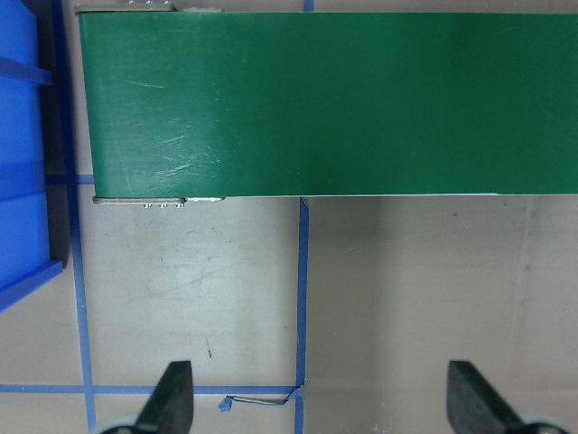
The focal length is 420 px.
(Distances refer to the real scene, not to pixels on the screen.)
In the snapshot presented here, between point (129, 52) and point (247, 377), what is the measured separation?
35.2 centimetres

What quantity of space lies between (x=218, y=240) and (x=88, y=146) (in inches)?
6.32

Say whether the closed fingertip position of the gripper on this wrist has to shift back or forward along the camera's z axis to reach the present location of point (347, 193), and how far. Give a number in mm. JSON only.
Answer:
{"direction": "forward", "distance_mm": 204}

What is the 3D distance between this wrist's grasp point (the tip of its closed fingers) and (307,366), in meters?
0.333

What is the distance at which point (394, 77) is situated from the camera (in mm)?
349

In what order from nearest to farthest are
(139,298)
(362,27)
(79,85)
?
(362,27) < (79,85) < (139,298)

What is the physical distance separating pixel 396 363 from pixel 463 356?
0.255ft

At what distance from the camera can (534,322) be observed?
18.53 inches

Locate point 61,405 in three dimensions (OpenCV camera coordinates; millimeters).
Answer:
(-263, 214, 477)

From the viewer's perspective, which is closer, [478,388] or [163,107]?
[478,388]

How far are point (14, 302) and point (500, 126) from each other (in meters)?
0.444

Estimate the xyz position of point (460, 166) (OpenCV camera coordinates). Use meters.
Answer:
(0.146, -0.045, 0.364)

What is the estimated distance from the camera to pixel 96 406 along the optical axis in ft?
1.570

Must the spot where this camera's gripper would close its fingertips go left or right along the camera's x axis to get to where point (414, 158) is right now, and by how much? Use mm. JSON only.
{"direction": "right", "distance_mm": 93}

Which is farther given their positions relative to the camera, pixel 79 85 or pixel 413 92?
pixel 79 85

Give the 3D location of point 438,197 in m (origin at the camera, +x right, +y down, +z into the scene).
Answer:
(0.155, -0.022, 0.441)

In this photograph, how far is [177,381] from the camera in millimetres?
129

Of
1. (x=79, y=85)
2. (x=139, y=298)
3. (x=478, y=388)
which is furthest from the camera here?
(x=139, y=298)

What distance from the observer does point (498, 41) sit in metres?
0.345

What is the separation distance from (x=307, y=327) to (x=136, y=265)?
0.197 meters

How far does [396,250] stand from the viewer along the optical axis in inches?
17.75

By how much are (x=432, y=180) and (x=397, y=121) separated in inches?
2.34

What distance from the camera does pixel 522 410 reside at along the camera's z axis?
1.615 ft

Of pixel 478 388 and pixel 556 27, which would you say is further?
pixel 556 27

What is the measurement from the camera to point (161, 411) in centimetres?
11.2

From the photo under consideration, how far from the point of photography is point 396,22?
0.340 m

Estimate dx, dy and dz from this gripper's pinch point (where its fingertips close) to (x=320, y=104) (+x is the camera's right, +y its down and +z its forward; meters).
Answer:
(0.012, -0.154, 0.192)
